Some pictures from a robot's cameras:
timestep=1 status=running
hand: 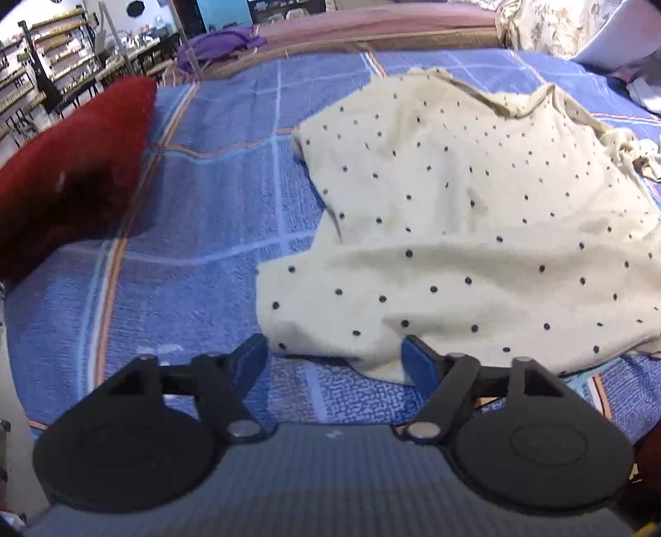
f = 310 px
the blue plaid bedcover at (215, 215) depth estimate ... 10.4in
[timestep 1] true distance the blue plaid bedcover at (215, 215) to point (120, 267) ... 3.9in
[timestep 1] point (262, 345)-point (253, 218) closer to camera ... Point (262, 345)
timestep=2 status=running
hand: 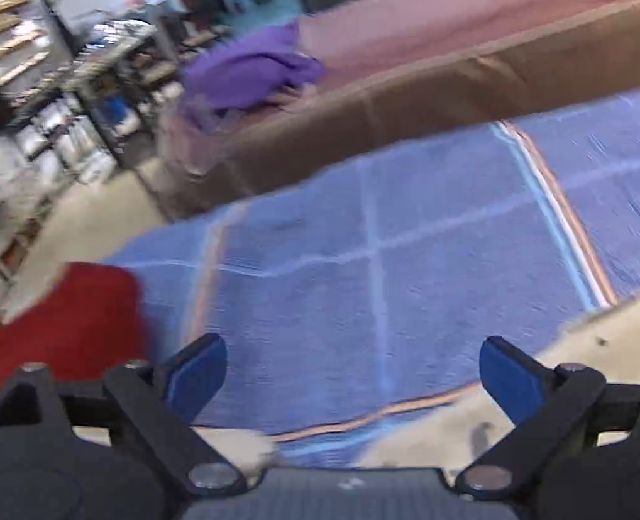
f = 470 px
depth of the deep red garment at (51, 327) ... 10.4in
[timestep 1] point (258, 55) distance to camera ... 28.0in
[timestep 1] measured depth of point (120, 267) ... 8.1in
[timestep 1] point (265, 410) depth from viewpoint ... 6.0in
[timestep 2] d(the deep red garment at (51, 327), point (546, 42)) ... 33.4in
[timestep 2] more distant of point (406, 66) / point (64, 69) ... Point (64, 69)
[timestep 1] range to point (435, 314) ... 5.8in
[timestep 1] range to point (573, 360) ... 4.8in
